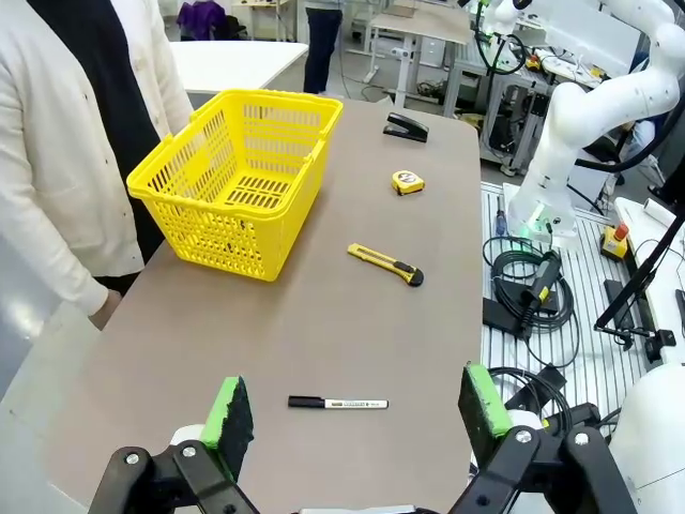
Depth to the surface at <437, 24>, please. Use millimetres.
2038

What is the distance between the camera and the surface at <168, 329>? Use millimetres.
566

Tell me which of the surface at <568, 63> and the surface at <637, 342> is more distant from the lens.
surface at <568, 63>

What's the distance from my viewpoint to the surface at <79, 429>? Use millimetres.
437

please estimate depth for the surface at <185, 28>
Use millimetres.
3276

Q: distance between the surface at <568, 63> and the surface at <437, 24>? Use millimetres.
860

